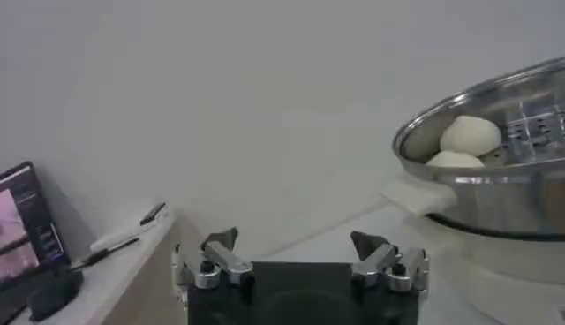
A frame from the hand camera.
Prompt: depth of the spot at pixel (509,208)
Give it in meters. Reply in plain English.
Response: The spot at pixel (509,208) sits 0.253 metres from the camera.

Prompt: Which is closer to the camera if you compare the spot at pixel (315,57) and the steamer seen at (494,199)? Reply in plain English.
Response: Of the spot at pixel (315,57) and the steamer seen at (494,199), the camera is closer to the steamer seen at (494,199).

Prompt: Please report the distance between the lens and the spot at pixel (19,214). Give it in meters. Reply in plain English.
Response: In camera coordinates, the spot at pixel (19,214) has a depth of 0.674 metres.

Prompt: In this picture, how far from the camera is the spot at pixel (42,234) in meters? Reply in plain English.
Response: The scene depth at the spot at pixel (42,234) is 0.664 metres.

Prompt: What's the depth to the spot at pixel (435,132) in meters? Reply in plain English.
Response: From the lens, the spot at pixel (435,132) is about 0.453 metres away.

